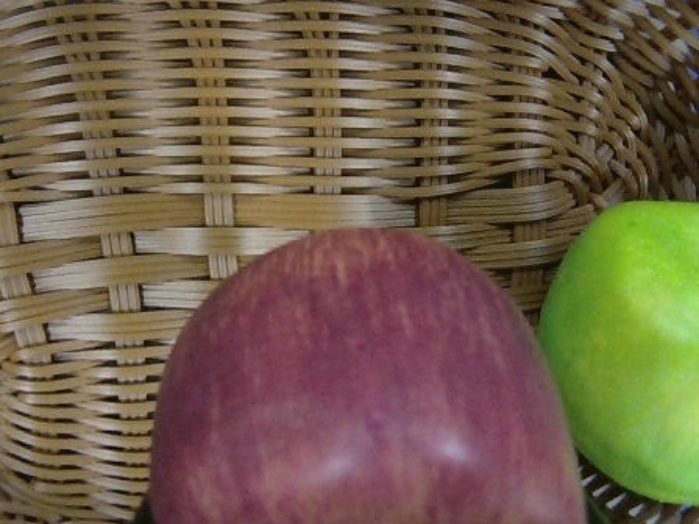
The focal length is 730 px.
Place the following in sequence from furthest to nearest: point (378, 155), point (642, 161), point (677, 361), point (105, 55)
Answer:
1. point (642, 161)
2. point (378, 155)
3. point (105, 55)
4. point (677, 361)

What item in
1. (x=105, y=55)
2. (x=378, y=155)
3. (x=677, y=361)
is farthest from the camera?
(x=378, y=155)

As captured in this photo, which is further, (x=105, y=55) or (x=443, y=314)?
(x=105, y=55)

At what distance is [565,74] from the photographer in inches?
9.54

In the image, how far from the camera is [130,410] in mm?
228

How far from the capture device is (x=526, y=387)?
0.109m

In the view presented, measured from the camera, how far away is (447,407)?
9.8cm

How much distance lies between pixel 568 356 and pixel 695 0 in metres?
0.112

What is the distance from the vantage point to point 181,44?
213 millimetres

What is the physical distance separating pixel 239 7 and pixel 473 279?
13.4cm

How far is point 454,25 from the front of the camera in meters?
0.228

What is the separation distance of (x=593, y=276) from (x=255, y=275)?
118mm

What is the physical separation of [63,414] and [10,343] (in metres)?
0.028

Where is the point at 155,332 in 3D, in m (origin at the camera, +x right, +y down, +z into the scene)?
(-0.061, 0.022, 0.226)

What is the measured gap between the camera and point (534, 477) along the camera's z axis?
0.331 feet

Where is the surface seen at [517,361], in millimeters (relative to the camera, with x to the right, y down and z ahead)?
(25, 15, 110)

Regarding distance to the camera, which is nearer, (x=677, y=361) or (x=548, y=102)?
(x=677, y=361)

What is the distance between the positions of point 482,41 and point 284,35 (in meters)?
0.064

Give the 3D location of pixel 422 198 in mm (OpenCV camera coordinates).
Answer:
(23, -20, 234)

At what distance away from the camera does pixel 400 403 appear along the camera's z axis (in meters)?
0.097

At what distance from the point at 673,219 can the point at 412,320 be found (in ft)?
0.418

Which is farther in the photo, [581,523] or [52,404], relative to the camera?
[52,404]

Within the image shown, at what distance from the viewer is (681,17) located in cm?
22.5
